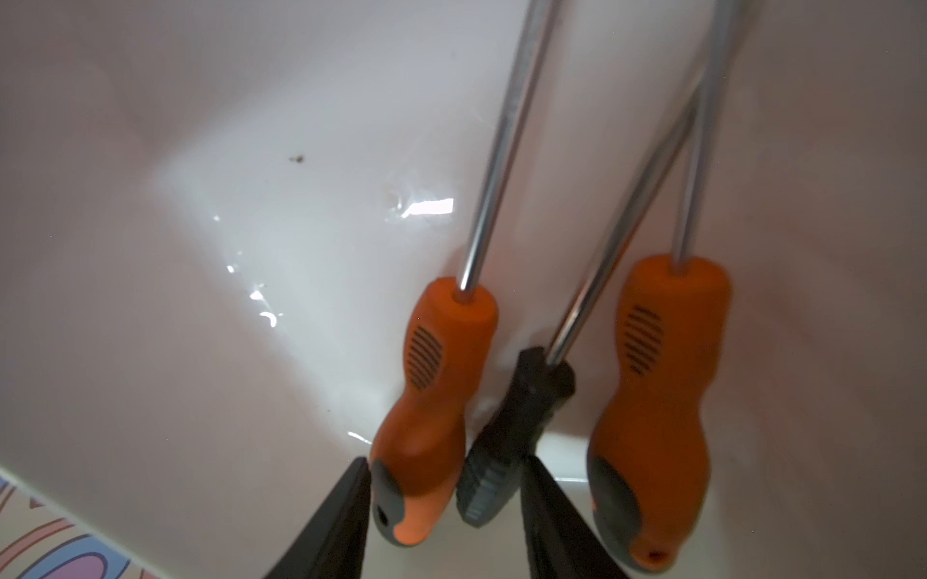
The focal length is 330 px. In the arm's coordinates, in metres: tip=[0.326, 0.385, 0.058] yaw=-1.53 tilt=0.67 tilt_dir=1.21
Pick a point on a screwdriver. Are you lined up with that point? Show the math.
Screwdriver: at (420, 443)
Spot straight below the gripper: (454, 474)
Offset right in the image ≈ -0.006 m
Offset up in the image ≈ 0.011 m
Image right, in the arm's axes = (cos(yaw), sin(yaw)) = (cos(-1.53), sin(-1.53)) = (0.041, -0.999)
Image up, in the arm's axes = (-sin(yaw), cos(yaw)) = (0.999, 0.041)
Move = offset right × image right + offset up × image up = -0.006 × (0.041, -0.999) + 0.011 × (0.999, 0.041) = (0.011, 0.006) m
Goal = tip + move = (0.326, 0.385) + (0.011, 0.006) = (0.337, 0.391) m
Distance to move = √(0.011² + 0.006²) = 0.013 m
Lined up (within 0.02 m)? 0.013 < 0.02, so yes
